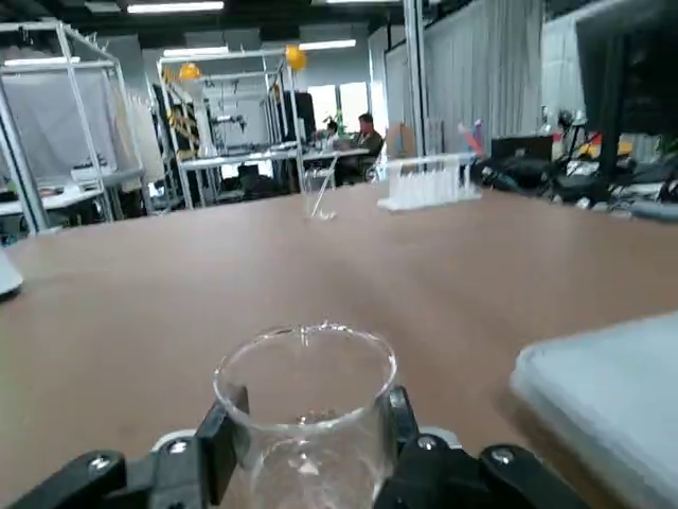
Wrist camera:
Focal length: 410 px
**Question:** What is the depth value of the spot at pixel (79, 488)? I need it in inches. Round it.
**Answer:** ~4 in

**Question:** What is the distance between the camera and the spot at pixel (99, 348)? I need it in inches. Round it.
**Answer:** ~16 in

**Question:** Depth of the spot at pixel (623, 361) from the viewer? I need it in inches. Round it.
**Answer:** ~9 in

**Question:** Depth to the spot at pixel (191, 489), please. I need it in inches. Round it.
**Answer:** ~3 in

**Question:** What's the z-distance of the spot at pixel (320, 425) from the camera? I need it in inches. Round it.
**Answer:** ~5 in

